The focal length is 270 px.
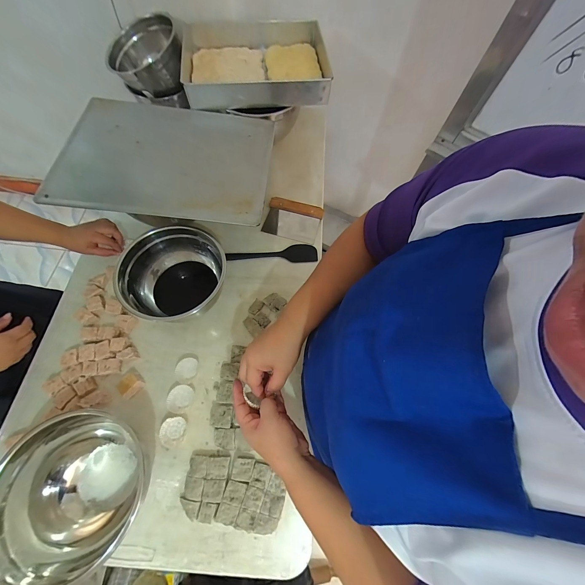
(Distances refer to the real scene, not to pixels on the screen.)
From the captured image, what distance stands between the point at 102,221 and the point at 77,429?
1.404 feet

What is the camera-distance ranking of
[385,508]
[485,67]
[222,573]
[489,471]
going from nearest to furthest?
[489,471] → [385,508] → [222,573] → [485,67]

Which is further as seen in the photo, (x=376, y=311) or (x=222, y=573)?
(x=222, y=573)

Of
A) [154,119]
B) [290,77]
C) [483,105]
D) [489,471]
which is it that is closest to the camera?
[489,471]

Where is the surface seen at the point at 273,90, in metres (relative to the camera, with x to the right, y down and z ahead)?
(-0.047, -0.497, 0.656)

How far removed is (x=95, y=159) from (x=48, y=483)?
0.610 metres

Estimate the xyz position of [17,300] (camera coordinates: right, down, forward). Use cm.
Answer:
(-66.4, 1.9, 64.5)

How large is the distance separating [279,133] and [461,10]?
61.5 centimetres

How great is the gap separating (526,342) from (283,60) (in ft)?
2.851

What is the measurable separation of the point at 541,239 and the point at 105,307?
0.714 metres

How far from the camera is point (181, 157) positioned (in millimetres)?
596

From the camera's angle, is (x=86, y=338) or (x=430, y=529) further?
(x=86, y=338)

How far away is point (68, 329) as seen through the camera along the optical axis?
1.925 feet

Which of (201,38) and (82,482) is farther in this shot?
(201,38)

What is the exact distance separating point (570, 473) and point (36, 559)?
604 millimetres

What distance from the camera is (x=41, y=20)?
802 mm

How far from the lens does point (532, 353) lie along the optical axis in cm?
16.3

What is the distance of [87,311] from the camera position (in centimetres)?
57.8

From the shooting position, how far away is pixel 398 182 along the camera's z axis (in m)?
1.306

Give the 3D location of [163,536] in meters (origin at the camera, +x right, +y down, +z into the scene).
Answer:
(-0.221, 0.416, 0.455)

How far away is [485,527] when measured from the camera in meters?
0.152

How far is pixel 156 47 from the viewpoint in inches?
30.00

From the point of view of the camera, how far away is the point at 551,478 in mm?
139
